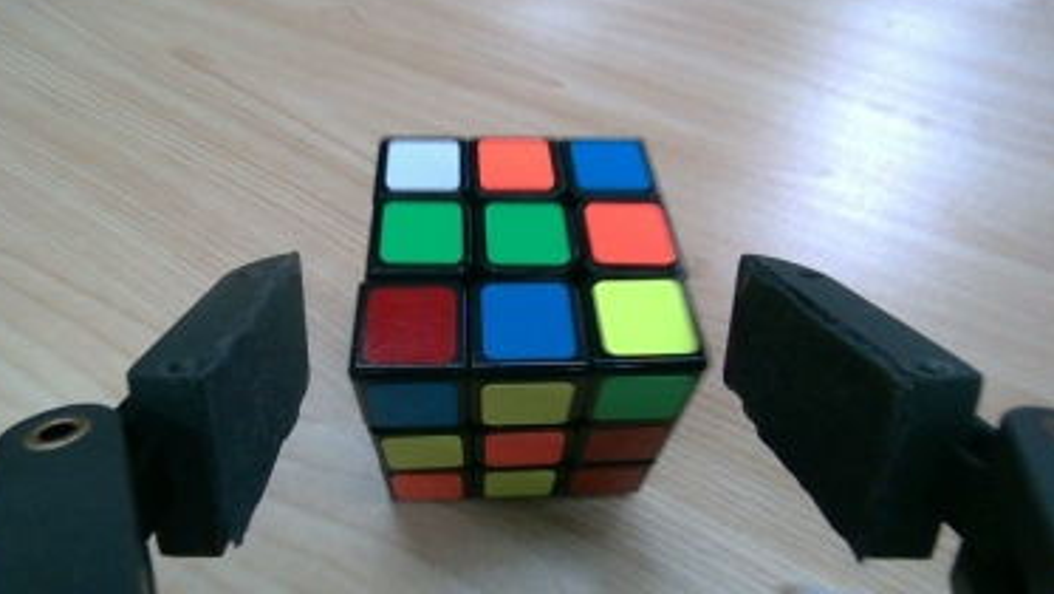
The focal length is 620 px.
Input: I'm wondering whether the scrambled colour cube is less wide than 3 inches. Yes or no?
Output: Yes.
